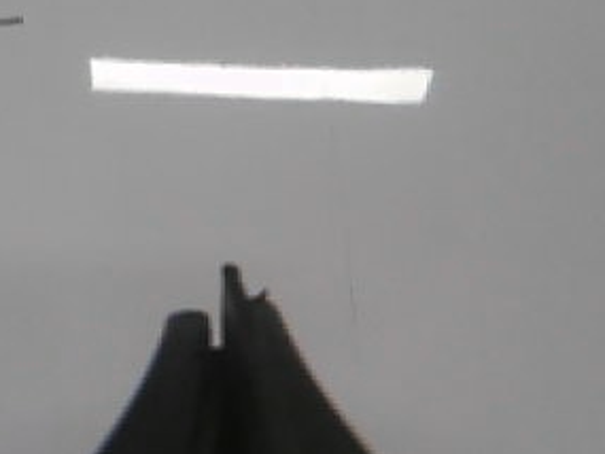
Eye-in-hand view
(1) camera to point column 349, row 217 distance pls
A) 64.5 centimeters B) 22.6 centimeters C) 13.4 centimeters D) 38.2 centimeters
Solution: D
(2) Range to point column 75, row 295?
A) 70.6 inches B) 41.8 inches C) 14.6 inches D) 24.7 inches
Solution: C
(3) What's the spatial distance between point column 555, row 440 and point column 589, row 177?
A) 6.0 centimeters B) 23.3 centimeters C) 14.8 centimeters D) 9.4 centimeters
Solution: D
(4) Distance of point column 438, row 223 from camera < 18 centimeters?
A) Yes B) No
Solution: B
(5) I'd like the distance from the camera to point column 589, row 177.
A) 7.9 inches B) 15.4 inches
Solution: B
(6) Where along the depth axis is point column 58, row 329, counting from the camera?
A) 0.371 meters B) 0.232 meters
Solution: A
